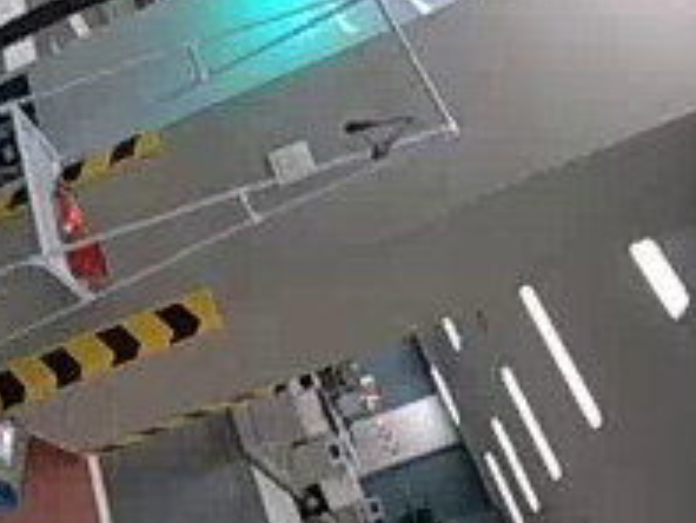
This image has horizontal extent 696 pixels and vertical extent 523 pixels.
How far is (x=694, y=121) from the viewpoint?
7.444ft

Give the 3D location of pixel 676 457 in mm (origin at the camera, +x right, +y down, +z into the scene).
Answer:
(1929, 1186, 4994)

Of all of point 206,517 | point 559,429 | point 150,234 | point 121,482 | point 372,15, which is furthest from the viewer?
point 559,429

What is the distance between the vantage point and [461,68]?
94.44 inches

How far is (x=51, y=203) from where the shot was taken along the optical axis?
209.8 cm

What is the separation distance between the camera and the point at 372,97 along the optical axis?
2.399 m

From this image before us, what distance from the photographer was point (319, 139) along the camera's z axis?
2364 millimetres

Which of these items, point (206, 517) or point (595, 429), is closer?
point (206, 517)

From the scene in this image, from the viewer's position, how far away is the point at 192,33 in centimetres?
267.8

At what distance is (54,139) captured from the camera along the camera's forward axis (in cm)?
250.9

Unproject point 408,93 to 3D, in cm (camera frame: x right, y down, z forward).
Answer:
(16.5, -50.0, 238.6)

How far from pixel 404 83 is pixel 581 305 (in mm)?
3567

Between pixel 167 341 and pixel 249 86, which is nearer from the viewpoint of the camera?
pixel 167 341

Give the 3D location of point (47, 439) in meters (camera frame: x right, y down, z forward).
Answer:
(-1.074, 0.642, 2.593)

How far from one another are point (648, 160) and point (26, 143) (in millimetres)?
1776

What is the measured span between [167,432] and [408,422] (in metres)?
9.123

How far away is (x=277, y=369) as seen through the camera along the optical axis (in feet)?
8.970

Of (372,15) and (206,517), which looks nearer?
(372,15)

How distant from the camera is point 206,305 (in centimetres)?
219.5

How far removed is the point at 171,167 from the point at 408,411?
11.130m

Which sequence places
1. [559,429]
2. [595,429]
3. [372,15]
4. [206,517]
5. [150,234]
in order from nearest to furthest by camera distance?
1. [150,234]
2. [372,15]
3. [206,517]
4. [595,429]
5. [559,429]

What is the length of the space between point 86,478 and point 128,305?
3.337ft

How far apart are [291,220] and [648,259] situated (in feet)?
8.371
